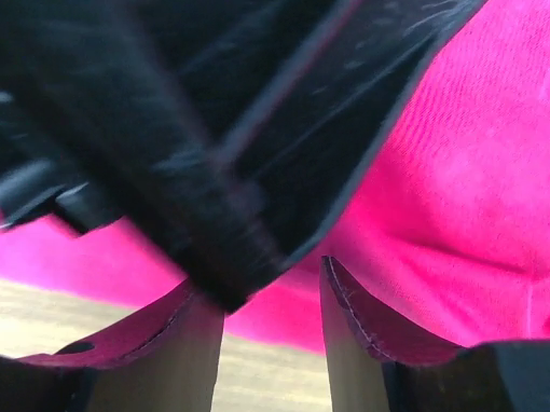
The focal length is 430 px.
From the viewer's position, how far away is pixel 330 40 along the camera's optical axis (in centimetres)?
5.9

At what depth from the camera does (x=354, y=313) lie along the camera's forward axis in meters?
0.09

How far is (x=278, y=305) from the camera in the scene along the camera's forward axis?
0.19 meters

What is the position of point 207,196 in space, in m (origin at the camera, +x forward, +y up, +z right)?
(0.046, 0.001, -0.007)

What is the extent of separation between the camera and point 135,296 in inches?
8.27

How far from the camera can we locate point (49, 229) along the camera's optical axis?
0.21 m

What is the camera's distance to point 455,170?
14.7 centimetres

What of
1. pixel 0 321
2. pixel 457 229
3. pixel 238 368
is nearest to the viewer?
pixel 457 229

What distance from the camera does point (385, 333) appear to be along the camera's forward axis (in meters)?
0.08

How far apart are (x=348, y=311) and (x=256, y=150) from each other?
1.91 inches

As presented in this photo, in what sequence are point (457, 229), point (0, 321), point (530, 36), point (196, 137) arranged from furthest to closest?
1. point (0, 321)
2. point (457, 229)
3. point (530, 36)
4. point (196, 137)

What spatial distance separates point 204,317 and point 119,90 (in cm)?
8.1

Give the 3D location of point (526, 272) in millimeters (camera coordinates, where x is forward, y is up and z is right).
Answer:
(157, -25, 95)

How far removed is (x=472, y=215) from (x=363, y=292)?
2.66 inches

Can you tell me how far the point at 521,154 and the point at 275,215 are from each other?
0.12 metres

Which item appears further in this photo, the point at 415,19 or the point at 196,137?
the point at 415,19

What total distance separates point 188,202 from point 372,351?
42mm

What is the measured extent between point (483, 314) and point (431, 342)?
0.11m

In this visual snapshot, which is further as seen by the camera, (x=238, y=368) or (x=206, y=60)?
(x=238, y=368)

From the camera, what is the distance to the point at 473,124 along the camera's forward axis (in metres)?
0.14

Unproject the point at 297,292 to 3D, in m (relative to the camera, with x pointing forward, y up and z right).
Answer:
(0.187, -0.038, 0.010)

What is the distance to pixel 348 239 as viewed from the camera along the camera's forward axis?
0.17m
